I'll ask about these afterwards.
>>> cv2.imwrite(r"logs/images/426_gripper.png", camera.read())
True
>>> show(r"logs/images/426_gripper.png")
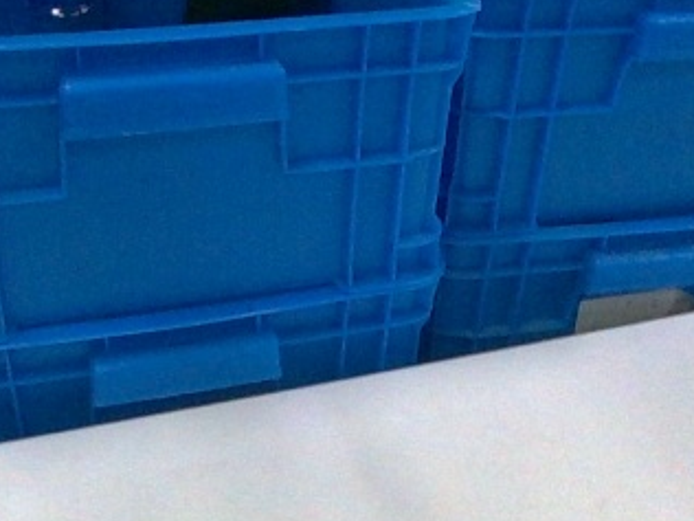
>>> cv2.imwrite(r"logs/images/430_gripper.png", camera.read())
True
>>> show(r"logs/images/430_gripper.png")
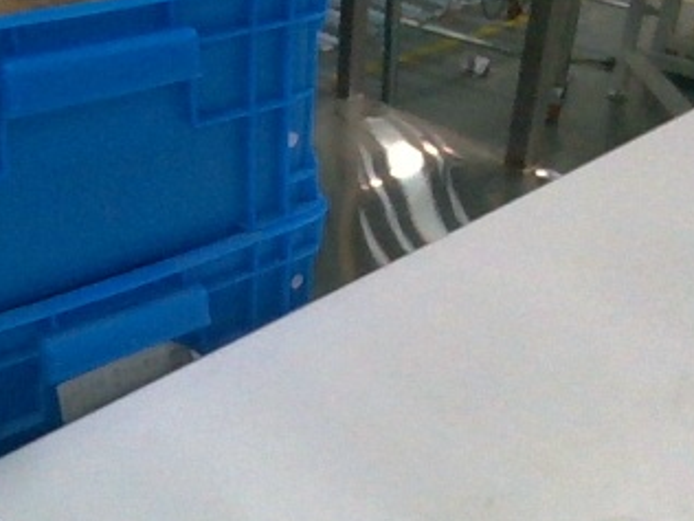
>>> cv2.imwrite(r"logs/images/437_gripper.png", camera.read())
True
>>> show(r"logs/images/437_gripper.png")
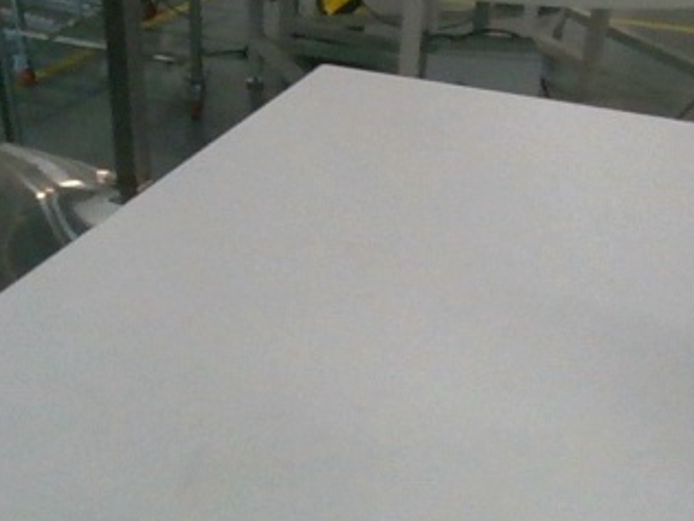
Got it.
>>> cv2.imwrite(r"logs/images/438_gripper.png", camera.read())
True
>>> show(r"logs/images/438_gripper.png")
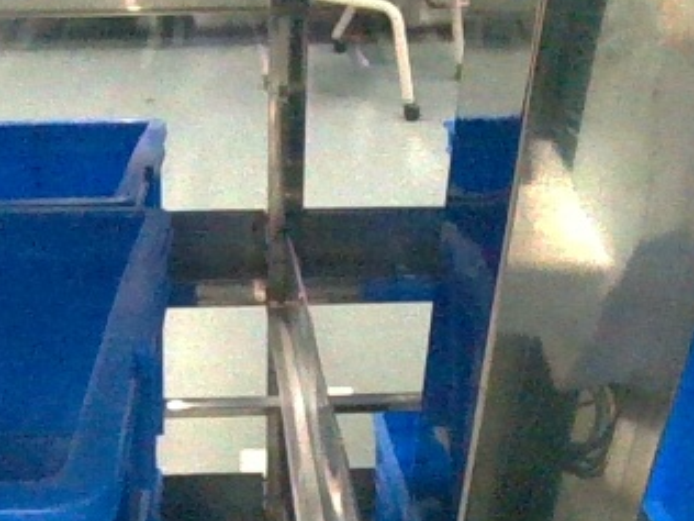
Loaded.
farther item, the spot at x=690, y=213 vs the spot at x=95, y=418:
the spot at x=95, y=418
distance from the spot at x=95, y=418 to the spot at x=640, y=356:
22.3 centimetres
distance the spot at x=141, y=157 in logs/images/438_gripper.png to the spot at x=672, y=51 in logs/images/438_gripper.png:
69.0 centimetres
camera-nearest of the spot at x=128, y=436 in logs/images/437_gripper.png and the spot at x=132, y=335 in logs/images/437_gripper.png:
the spot at x=128, y=436 in logs/images/437_gripper.png
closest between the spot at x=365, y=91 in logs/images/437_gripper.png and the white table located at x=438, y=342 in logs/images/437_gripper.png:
the white table located at x=438, y=342 in logs/images/437_gripper.png
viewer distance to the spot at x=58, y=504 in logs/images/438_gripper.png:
27.3 centimetres
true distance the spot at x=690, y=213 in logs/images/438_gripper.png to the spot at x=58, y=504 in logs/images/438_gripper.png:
21.1 centimetres
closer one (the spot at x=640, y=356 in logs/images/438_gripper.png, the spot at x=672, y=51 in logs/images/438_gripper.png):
the spot at x=672, y=51 in logs/images/438_gripper.png
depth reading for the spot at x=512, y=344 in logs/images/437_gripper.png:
56.8 centimetres
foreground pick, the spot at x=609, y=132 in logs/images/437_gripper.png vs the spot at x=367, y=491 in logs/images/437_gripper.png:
the spot at x=367, y=491 in logs/images/437_gripper.png
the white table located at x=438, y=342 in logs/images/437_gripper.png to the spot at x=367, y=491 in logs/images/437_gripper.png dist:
14.4 centimetres
